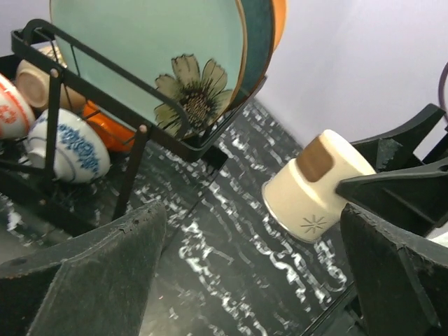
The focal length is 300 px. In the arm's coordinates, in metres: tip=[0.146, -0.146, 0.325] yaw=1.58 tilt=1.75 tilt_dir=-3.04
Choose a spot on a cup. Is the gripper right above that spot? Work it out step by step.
Cup: at (0, 115)
Going straight down, the gripper lands: below the image
Error right in the image ≈ -0.267 m
Error up in the image ≈ 0.258 m
Image right, in the arm's axes = (cos(yaw), sin(yaw)) = (cos(1.58), sin(1.58)) = (-0.009, 1.000)
Image up, in the arm's axes = (-sin(yaw), cos(yaw)) = (-1.000, -0.009)
Move = error right * image right + error up * image up = -0.267 * (-0.009, 1.000) + 0.258 * (-1.000, -0.009) = (-0.256, -0.269) m
Goal = tip + move = (0.146, -0.146) + (-0.256, -0.269) = (-0.110, -0.415) m
Distance to move = sqrt((-0.256)^2 + (-0.269)^2) = 0.371 m
Lined up (within 0.02 m)? 0.371 >= 0.02, so no
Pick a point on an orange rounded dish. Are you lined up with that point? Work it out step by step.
Orange rounded dish: at (113, 133)
Going straight down, the gripper lands: below the image
Error right in the image ≈ -0.134 m
Error up in the image ≈ 0.311 m
Image right, in the arm's axes = (cos(yaw), sin(yaw)) = (cos(1.58), sin(1.58)) = (-0.009, 1.000)
Image up, in the arm's axes = (-sin(yaw), cos(yaw)) = (-1.000, -0.009)
Move = error right * image right + error up * image up = -0.134 * (-0.009, 1.000) + 0.311 * (-1.000, -0.009) = (-0.310, -0.137) m
Goal = tip + move = (0.146, -0.146) + (-0.310, -0.137) = (-0.164, -0.283) m
Distance to move = sqrt((-0.310)^2 + (-0.137)^2) = 0.339 m
Lined up (within 0.02 m)? 0.339 >= 0.02, so no
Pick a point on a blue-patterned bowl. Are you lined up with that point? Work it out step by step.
Blue-patterned bowl: at (82, 160)
Going straight down, the gripper lands: below the image
Error right in the image ≈ -0.144 m
Error up in the image ≈ 0.221 m
Image right, in the arm's axes = (cos(yaw), sin(yaw)) = (cos(1.58), sin(1.58)) = (-0.009, 1.000)
Image up, in the arm's axes = (-sin(yaw), cos(yaw)) = (-1.000, -0.009)
Move = error right * image right + error up * image up = -0.144 * (-0.009, 1.000) + 0.221 * (-1.000, -0.009) = (-0.220, -0.146) m
Goal = tip + move = (0.146, -0.146) + (-0.220, -0.146) = (-0.074, -0.292) m
Distance to move = sqrt((-0.220)^2 + (-0.146)^2) = 0.264 m
Lined up (within 0.02 m)? 0.264 >= 0.02, so no
